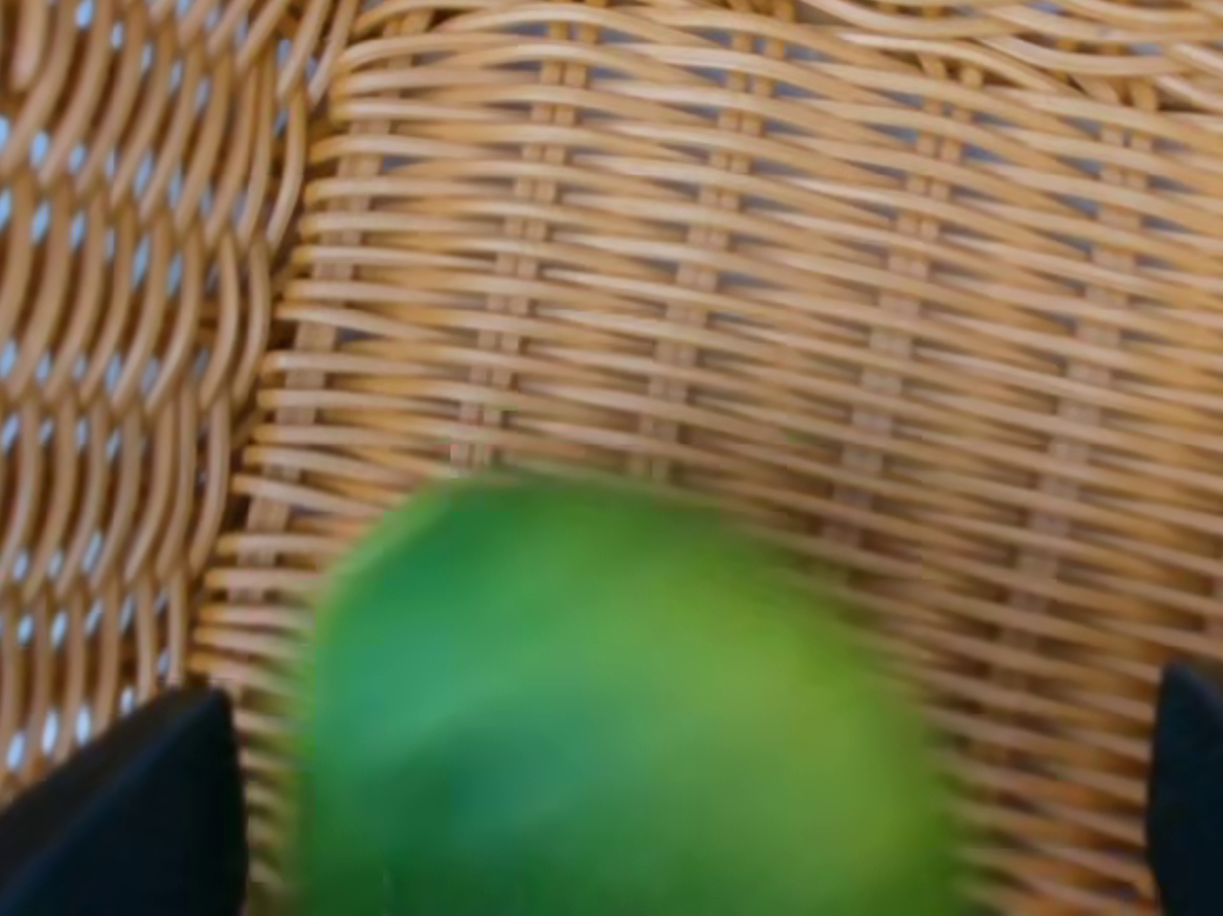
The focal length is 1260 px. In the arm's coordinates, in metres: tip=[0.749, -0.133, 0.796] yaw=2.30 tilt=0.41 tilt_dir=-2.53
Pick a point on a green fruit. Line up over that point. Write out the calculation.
Green fruit: pixel (613, 714)
Spot straight below the gripper: (700, 746)
Gap right in the image ≈ -0.009 m
Gap up in the image ≈ 0.007 m
Image right, in the arm's axes = (cos(yaw), sin(yaw)) = (cos(2.30), sin(2.30)) = (-0.666, 0.746)
Image up, in the arm's axes = (-sin(yaw), cos(yaw)) = (-0.746, -0.666)
Move = gap right · image right + gap up · image up = -0.009 · (-0.666, 0.746) + 0.007 · (-0.746, -0.666) = (0.001, -0.011) m
Target = tip + move = (0.749, -0.133) + (0.001, -0.011) = (0.750, -0.144) m
Length of the move = √(0.001² + (-0.011)²) = 0.011 m
Lined up before the move (within 0.02 m)? 0.011 < 0.02, so yes
